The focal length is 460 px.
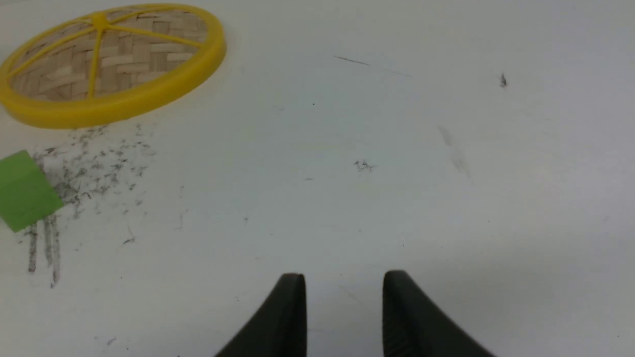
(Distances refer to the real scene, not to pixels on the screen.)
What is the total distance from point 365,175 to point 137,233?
15.6 cm

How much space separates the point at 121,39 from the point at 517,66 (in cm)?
36.6

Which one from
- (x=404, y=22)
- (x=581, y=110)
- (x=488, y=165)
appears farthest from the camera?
(x=404, y=22)

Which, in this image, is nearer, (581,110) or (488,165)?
(488,165)

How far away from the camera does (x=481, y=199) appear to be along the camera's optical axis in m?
0.296

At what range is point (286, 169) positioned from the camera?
0.337 meters

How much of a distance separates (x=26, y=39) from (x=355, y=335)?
547 mm

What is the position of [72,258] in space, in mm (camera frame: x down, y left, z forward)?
(50, 153, 293)

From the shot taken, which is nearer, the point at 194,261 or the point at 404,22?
the point at 194,261

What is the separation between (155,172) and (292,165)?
0.103 metres

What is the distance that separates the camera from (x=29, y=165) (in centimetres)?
31.2

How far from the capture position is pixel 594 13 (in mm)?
470

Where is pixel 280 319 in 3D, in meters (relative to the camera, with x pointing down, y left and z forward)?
(0.027, 0.007, 0.090)

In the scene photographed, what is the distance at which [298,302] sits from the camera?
0.325 feet

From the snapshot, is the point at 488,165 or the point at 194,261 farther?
the point at 488,165

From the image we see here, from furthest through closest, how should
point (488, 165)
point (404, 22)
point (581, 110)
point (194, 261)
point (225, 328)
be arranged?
point (404, 22), point (581, 110), point (488, 165), point (194, 261), point (225, 328)

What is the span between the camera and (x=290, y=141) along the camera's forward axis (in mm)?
361

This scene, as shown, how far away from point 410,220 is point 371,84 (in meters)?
0.165

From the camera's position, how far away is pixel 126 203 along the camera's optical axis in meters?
0.327

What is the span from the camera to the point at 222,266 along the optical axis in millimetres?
277

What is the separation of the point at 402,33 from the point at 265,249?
29.9 cm

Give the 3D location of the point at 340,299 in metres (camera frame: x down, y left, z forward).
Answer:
(0.066, -0.013, 0.252)

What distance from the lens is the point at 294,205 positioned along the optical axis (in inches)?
12.16
